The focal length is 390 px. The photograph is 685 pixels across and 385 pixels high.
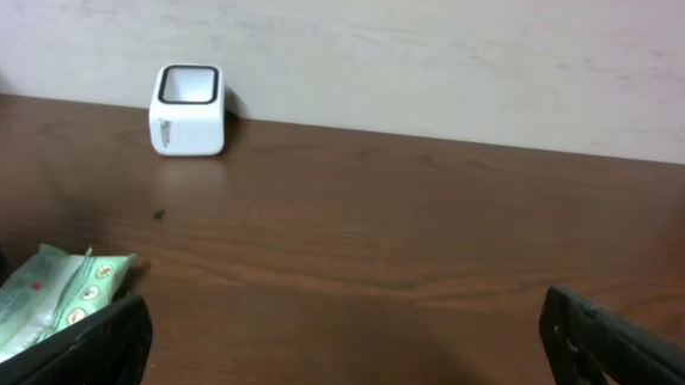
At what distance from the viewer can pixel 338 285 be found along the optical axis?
13.20 inches

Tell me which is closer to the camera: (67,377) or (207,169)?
(67,377)

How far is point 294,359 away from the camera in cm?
27.2

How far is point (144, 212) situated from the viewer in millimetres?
391

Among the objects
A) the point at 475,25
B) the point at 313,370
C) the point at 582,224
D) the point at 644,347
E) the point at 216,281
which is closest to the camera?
the point at 644,347

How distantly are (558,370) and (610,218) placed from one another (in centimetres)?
46.6

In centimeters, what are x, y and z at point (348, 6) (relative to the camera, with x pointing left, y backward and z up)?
(-0.8, -50.6, 24.6)

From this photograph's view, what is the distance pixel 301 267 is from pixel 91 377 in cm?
27.5

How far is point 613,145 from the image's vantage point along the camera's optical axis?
1.959 feet

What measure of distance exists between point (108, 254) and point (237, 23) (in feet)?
1.144

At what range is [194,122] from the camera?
0.458 metres

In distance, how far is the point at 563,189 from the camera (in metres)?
0.517

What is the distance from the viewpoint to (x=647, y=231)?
453 millimetres

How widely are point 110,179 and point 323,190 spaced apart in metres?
0.241

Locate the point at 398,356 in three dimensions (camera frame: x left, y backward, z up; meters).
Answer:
(-0.040, -0.281, -0.118)

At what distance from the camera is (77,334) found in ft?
0.235

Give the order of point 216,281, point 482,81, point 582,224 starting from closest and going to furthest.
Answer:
point 216,281 < point 582,224 < point 482,81

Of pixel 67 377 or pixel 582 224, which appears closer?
pixel 67 377

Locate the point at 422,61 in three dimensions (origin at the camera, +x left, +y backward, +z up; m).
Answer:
(-0.112, -0.541, 0.184)

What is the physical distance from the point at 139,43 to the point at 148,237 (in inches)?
13.28

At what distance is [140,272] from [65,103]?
435 millimetres

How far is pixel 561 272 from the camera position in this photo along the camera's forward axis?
37.6cm
